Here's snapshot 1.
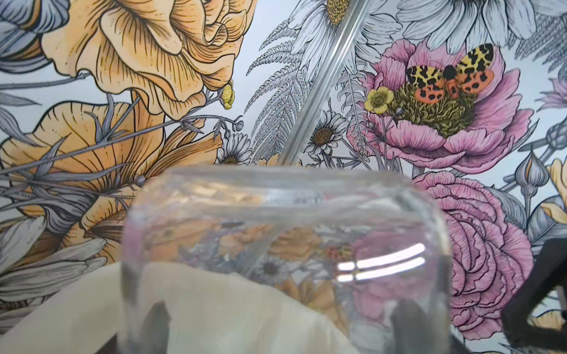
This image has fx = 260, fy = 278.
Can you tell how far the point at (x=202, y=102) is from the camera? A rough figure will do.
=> 39 centimeters.
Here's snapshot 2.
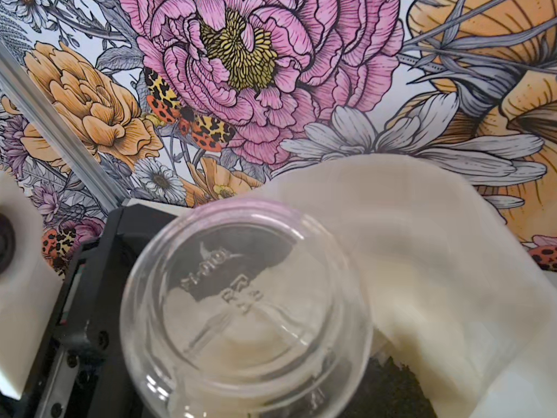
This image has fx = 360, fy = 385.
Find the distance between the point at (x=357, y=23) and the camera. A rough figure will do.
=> 39 centimeters.
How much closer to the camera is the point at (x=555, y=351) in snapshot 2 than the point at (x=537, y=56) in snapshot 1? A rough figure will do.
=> 29 centimeters.
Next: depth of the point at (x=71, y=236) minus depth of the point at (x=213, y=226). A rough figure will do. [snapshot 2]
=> 63 centimeters.
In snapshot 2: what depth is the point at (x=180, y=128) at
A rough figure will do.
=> 59 centimeters.
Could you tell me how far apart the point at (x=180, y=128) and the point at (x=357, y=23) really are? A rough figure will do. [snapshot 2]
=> 31 centimeters.
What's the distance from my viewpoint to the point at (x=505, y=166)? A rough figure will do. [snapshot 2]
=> 45 centimeters.
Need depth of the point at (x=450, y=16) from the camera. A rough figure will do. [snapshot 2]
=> 36 centimeters.
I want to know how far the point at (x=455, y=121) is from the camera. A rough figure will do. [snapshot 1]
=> 54 centimeters.
